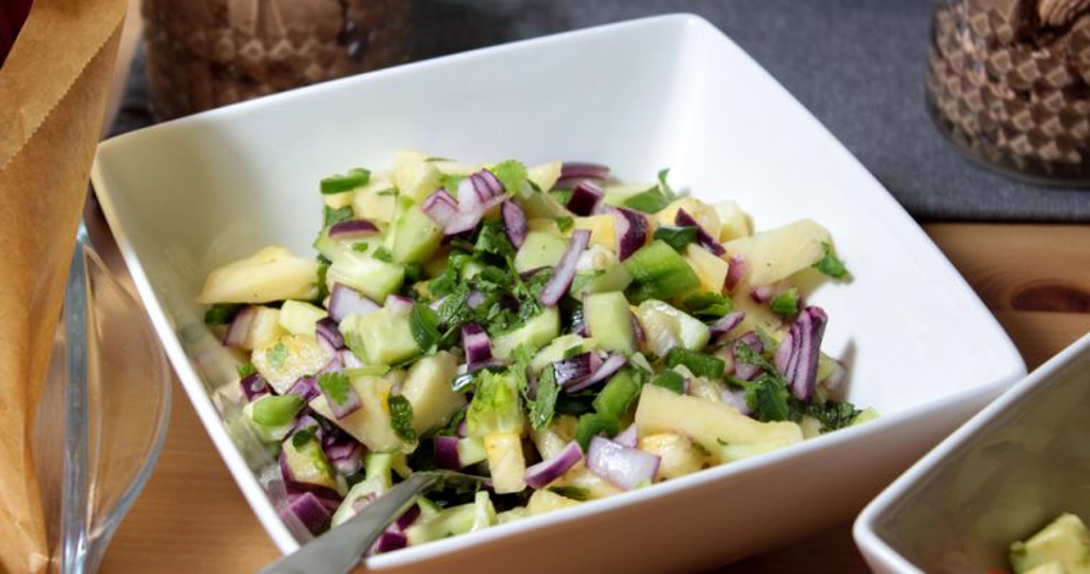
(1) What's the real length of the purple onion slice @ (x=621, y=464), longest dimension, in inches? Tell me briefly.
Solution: Best guess, 0.7 inches.
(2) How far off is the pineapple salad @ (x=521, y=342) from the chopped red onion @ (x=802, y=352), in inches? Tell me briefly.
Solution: About 3.0 inches apart.
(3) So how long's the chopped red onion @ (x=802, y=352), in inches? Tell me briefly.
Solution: Roughly 1.0 inches at its longest.
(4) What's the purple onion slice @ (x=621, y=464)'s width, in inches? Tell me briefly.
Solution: I'd put it at 0.4 inches.
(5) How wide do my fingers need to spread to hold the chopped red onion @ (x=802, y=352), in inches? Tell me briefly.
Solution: 0.4 inches or so.
